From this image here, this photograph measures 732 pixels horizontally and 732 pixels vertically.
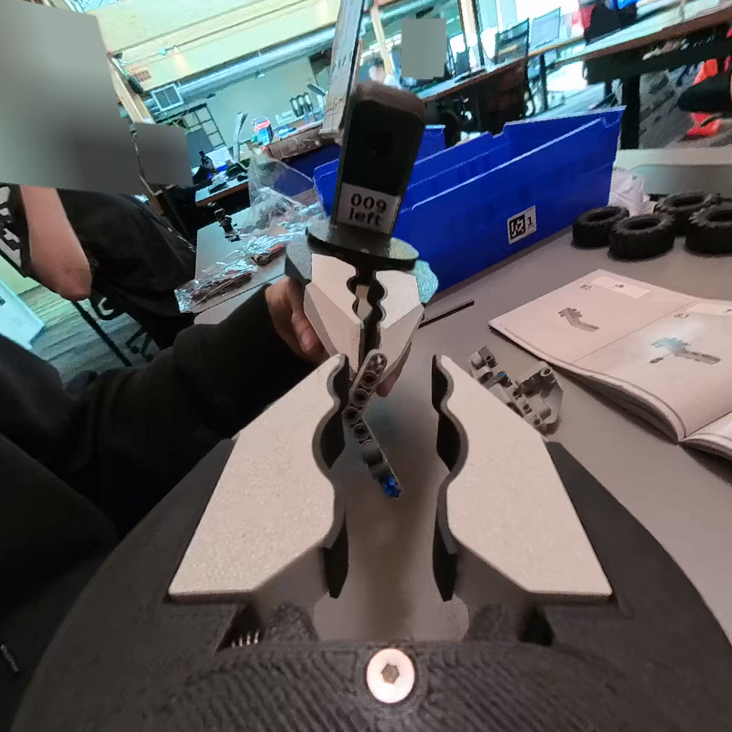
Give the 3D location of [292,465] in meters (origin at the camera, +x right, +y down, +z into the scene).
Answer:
(-0.015, 0.022, 0.085)

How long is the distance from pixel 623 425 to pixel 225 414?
11.14 inches

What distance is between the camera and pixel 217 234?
148.6cm

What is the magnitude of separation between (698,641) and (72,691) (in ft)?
0.276

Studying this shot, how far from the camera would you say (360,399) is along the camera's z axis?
0.517 ft

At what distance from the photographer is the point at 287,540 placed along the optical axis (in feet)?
0.226

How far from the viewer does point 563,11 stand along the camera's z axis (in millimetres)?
4550

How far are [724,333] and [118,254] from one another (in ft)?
4.502

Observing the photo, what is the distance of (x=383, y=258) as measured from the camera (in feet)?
0.829

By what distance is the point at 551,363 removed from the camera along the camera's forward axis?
302 millimetres

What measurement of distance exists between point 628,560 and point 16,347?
1.336 feet

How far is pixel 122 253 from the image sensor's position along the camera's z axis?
122.4cm

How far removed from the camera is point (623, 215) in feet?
1.369

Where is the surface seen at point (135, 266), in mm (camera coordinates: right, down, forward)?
(-664, -279, 1245)

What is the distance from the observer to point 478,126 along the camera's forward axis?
3.279 meters

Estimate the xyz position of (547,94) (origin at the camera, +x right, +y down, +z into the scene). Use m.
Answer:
(2.102, -3.070, 4.744)
